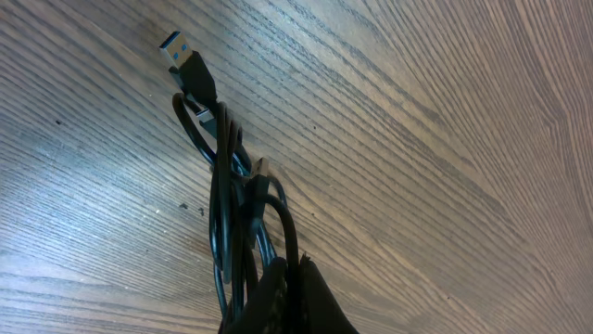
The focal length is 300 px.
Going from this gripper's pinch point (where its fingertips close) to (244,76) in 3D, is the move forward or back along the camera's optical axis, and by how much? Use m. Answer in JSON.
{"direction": "forward", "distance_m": 0.102}

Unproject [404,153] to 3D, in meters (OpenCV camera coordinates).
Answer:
(0.095, -0.012, 0.267)

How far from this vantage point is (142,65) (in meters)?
0.178

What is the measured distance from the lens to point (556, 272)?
0.463 meters

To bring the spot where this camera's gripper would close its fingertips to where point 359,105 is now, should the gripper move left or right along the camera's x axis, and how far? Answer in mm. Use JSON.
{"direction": "right", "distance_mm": 49}

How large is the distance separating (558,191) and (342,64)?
0.339 meters

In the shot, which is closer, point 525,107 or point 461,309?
point 525,107

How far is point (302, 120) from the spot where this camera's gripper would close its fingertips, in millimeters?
146

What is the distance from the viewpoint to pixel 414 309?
1.290 ft

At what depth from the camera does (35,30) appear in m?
0.157

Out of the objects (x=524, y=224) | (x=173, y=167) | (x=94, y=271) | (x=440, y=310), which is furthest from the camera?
(x=440, y=310)

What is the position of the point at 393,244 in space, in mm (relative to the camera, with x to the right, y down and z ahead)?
(102, 82, 320)

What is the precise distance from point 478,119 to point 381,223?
131 millimetres

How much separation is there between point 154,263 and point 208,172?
9.4 cm

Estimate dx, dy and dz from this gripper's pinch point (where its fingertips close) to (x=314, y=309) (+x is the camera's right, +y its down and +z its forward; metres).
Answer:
(0.005, -0.004, -0.033)

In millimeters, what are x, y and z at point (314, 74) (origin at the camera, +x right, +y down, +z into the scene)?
(12, -65, 210)

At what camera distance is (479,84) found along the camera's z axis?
255 mm

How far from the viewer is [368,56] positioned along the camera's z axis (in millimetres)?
215

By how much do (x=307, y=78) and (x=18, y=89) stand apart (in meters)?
0.169

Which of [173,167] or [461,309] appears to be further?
[461,309]

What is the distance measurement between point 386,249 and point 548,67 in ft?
0.743

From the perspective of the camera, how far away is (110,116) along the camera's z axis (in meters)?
0.186

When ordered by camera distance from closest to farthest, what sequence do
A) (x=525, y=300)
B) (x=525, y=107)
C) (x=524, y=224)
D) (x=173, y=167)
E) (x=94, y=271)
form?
(x=173, y=167), (x=94, y=271), (x=525, y=107), (x=524, y=224), (x=525, y=300)

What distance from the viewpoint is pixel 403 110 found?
0.245 metres

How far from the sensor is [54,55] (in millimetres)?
164

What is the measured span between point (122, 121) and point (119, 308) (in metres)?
0.170

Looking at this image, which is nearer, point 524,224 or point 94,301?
point 94,301
